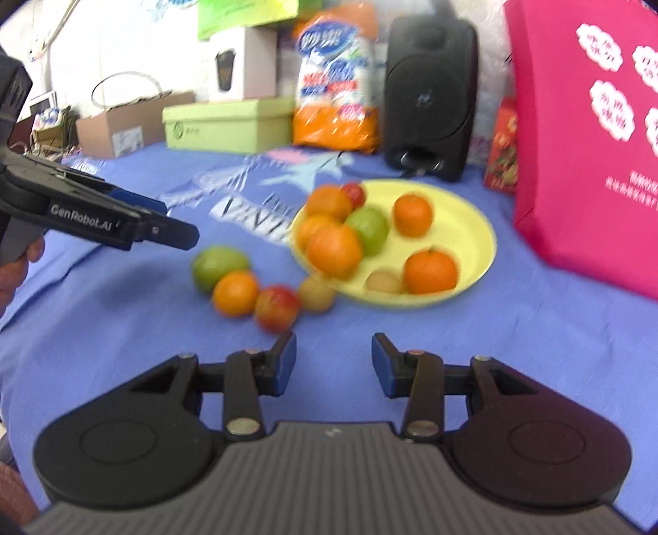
(1) Let's figure out how wide the small tan fruit at (316, 293) is.
Solution: Approximately 24 mm
(2) Need to know the nearer one: the green fruit at (217, 266) or the yellow plate at (473, 263).
Solution: The green fruit
(3) the red apple at (276, 308) how wide
Solution: Approximately 28 mm
